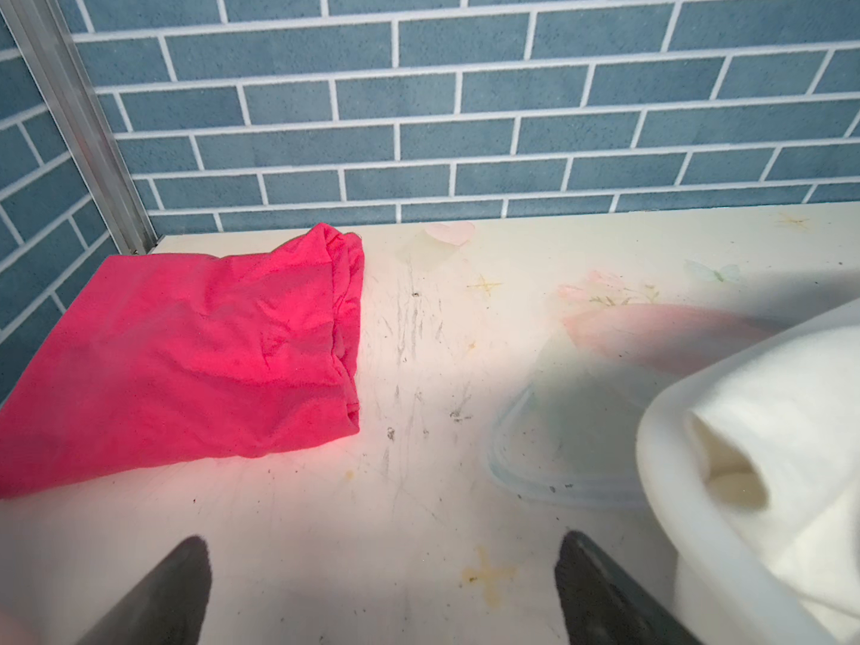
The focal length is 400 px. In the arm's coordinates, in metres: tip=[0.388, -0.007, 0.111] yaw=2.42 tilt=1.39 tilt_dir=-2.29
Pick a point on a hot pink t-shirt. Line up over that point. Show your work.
Hot pink t-shirt: pixel (188, 356)
Going straight down, the gripper lands: below the picture
Gap right in the picture ≈ -0.119 m
Gap up in the picture ≈ 0.143 m
Picture right, in the arm's axes = (cos(yaw), sin(yaw)) = (cos(2.42), sin(2.42)) = (-0.751, 0.661)
Picture up, in the arm's axes = (-sin(yaw), cos(yaw)) = (-0.661, -0.751)
Move = gap right · picture right + gap up · picture up = -0.119 · (-0.751, 0.661) + 0.143 · (-0.661, -0.751) = (-0.005, -0.186) m
Goal = tip + move = (0.388, -0.007) + (-0.005, -0.186) = (0.383, -0.193) m
Length of the move = √((-0.005)² + (-0.186)²) = 0.186 m
Lined up before the move (within 0.02 m)? 0.186 ≥ 0.02, so no
